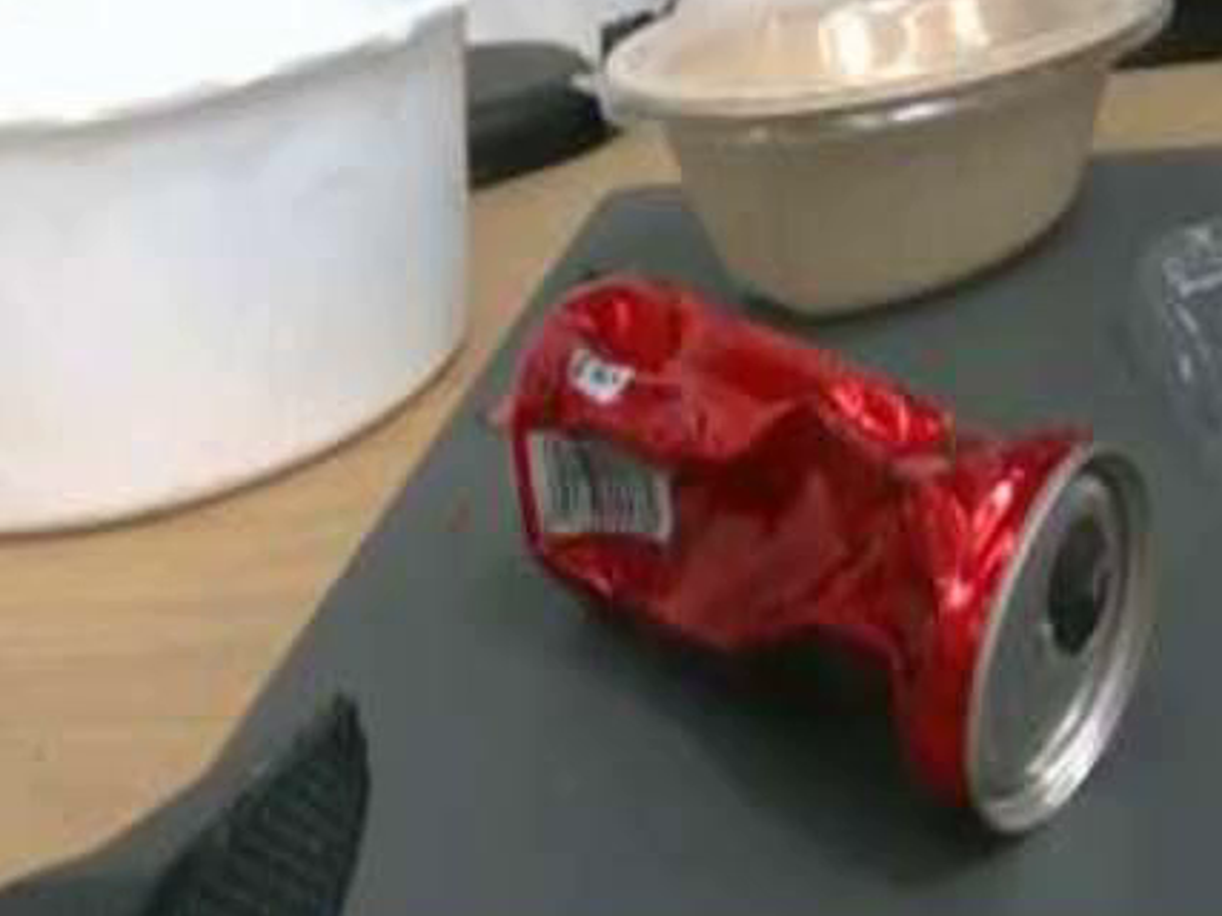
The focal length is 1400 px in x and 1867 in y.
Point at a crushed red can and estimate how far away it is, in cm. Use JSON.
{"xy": [736, 488], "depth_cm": 25.9}
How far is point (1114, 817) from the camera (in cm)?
23.8
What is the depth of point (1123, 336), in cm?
40.4
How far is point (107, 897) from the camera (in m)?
0.086
